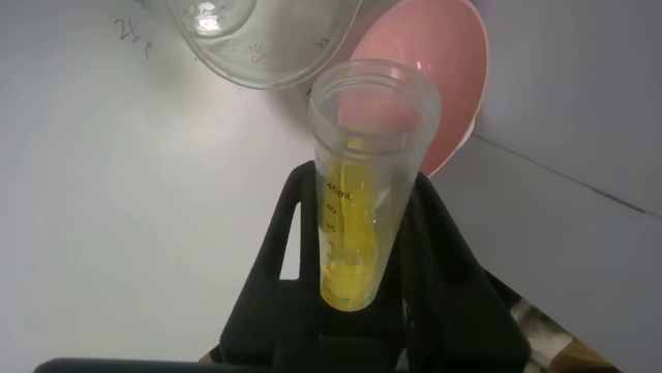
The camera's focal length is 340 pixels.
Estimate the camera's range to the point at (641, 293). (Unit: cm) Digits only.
37.8
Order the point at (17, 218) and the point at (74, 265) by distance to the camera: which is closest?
point at (17, 218)
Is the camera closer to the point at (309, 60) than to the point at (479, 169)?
Yes
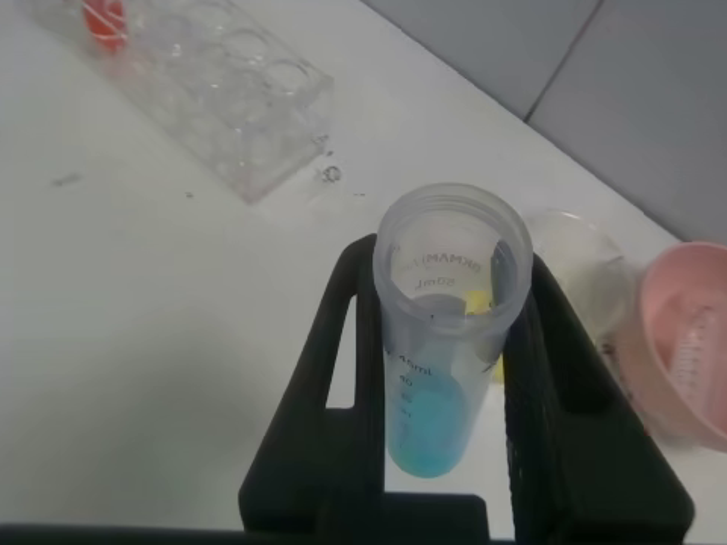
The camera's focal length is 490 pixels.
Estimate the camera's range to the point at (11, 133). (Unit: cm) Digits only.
37.0
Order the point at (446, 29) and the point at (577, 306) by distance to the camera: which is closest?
point at (577, 306)
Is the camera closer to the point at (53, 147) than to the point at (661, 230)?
Yes
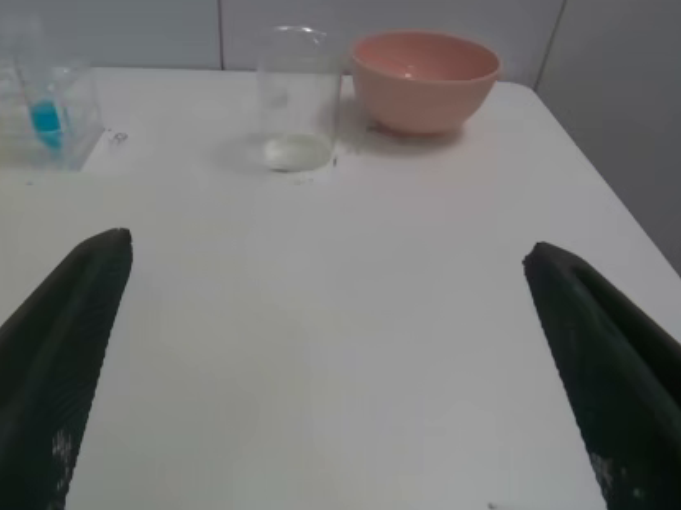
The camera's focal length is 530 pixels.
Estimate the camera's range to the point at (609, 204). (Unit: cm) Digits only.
49.1
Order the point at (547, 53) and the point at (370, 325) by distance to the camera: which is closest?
point at (370, 325)
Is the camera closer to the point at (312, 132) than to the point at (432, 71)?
Yes
